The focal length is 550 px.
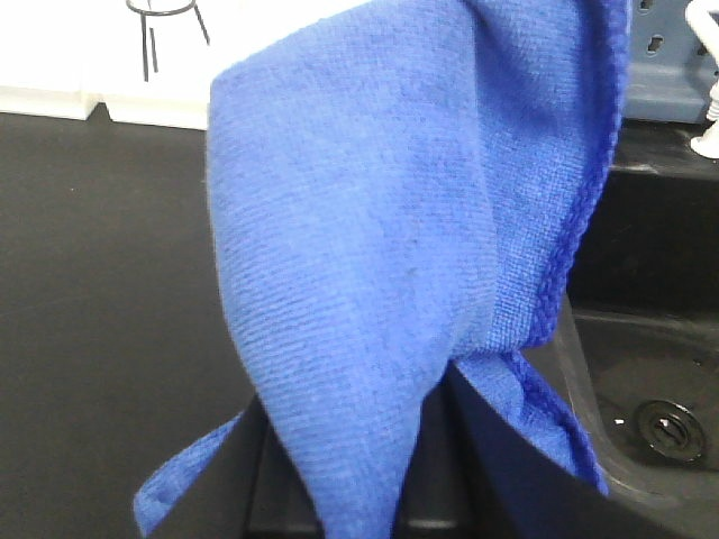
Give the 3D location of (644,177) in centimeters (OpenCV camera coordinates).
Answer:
(36.6, -9.4, 70.5)

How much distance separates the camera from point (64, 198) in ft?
1.944

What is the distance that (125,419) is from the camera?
39.9 cm

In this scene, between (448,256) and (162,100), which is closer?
(448,256)

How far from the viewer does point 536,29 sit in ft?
0.347

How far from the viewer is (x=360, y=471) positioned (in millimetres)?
81

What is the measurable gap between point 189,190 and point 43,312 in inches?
7.94

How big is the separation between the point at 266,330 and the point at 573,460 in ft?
0.336

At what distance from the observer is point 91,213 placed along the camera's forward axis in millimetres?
578

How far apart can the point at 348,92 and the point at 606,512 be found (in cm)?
7.3

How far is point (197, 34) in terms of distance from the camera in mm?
709

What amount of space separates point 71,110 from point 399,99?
0.712 m

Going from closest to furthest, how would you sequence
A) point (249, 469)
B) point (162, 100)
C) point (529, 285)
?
point (249, 469) → point (529, 285) → point (162, 100)

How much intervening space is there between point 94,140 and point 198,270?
0.274 m

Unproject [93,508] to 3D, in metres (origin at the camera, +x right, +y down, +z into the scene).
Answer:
(-0.164, 0.161, 0.352)

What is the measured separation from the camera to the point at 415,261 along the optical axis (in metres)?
0.098

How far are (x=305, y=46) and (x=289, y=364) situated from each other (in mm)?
56

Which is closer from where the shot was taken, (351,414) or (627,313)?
(351,414)

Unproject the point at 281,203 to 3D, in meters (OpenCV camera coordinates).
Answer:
(-0.012, -0.008, 0.092)

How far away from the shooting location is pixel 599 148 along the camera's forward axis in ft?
0.388

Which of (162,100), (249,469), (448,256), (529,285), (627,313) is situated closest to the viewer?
(249,469)

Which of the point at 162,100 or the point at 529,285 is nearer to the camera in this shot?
the point at 529,285

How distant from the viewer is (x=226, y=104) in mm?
99
